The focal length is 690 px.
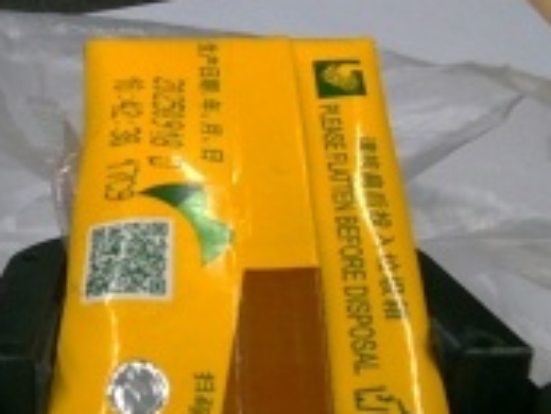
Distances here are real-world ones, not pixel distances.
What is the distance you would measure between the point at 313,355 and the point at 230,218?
0.019 m

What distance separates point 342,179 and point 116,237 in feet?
0.095

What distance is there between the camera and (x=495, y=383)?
75mm

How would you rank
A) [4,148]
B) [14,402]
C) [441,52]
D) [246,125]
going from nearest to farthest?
[14,402]
[246,125]
[4,148]
[441,52]

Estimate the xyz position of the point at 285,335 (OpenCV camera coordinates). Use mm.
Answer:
(1, 14, 76)

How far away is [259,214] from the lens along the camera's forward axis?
8.4cm

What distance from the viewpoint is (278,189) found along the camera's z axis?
3.38 inches

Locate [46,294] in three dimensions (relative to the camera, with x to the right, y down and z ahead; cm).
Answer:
(-2.7, 1.0, 7.8)

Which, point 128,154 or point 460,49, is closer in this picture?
point 128,154

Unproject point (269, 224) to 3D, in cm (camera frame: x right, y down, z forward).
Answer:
(-0.1, 0.2, 8.3)

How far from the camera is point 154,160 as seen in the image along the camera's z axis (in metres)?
0.086

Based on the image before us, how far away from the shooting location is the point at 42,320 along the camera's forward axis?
0.237 ft

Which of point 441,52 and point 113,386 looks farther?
point 441,52

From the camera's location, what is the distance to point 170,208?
82 millimetres

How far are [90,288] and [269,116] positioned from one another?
33 mm

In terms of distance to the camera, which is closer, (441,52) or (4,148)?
(4,148)

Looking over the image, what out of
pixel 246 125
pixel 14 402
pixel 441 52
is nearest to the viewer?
pixel 14 402

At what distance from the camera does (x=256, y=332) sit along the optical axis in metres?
0.075

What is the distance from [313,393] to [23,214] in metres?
0.131

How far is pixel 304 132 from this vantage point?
9.2cm

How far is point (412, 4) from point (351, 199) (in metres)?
0.358

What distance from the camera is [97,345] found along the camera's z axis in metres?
0.071
